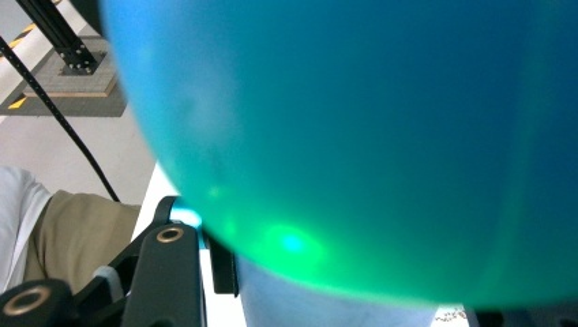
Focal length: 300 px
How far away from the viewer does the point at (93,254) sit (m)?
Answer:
0.361 m.
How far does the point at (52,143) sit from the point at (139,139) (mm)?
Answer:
372 mm.
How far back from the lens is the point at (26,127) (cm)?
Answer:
130.8 cm.
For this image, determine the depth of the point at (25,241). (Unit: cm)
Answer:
34.4 cm.
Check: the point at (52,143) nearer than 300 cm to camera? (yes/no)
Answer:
Yes.
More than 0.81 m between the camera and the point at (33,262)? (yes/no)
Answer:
No.
